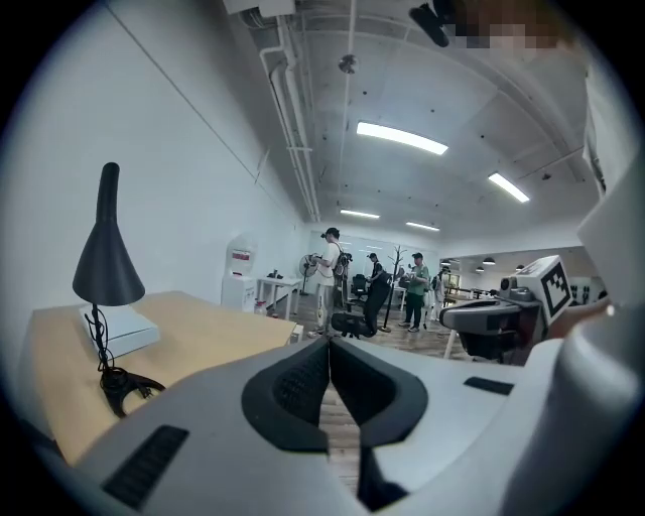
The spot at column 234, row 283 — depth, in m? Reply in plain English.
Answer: Along the camera's viewing axis, the spot at column 234, row 283 is 1.50 metres out.
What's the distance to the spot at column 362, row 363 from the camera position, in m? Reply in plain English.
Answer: In camera coordinates, the spot at column 362, row 363 has a depth of 0.07 metres.
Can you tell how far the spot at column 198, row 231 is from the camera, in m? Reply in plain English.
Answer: The depth at the spot at column 198, row 231 is 1.07 metres.
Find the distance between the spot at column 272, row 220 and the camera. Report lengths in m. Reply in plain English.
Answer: The depth of the spot at column 272, row 220 is 2.67 metres.
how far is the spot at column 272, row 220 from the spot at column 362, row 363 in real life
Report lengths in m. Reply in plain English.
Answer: As the crow flies, the spot at column 362, row 363 to the spot at column 272, row 220 is 2.89 metres.
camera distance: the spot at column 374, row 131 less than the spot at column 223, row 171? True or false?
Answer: false
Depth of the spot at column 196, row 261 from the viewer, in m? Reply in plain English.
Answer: The distance from the camera to the spot at column 196, row 261 is 1.09 metres.
